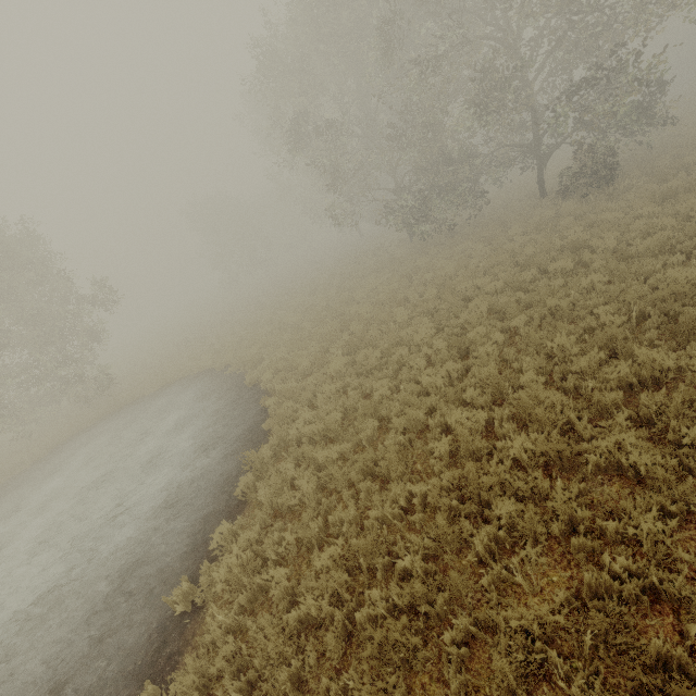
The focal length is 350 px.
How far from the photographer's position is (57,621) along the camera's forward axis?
7.07m

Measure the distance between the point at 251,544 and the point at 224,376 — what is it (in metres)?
11.5

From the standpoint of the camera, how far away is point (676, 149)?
17.4 m

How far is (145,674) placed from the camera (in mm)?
5223

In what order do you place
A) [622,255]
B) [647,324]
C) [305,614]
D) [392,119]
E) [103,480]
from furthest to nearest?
[392,119] > [103,480] > [622,255] > [647,324] > [305,614]

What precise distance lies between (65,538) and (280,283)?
99.6ft

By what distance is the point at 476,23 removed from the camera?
1689 centimetres

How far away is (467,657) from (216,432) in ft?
32.3

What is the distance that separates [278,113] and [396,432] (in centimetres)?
2207

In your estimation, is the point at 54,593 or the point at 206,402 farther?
the point at 206,402

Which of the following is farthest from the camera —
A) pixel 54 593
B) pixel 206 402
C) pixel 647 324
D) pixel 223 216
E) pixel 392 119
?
pixel 223 216

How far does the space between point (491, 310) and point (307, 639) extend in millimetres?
9354

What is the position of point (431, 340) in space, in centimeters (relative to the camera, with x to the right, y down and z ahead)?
(241, -21, 1010)

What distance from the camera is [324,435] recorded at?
28.0 feet

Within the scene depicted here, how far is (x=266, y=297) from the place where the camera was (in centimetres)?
3117

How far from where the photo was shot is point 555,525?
4.39 meters

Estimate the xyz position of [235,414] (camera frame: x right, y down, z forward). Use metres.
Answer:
(-4.01, 2.38, 12.39)

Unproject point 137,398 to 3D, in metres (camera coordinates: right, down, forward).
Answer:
(-12.19, 2.93, 20.16)

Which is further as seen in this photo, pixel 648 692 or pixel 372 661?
pixel 372 661

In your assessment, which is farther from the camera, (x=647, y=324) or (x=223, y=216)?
(x=223, y=216)

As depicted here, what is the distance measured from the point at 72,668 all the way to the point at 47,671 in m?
0.63

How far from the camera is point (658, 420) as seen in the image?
5.26m
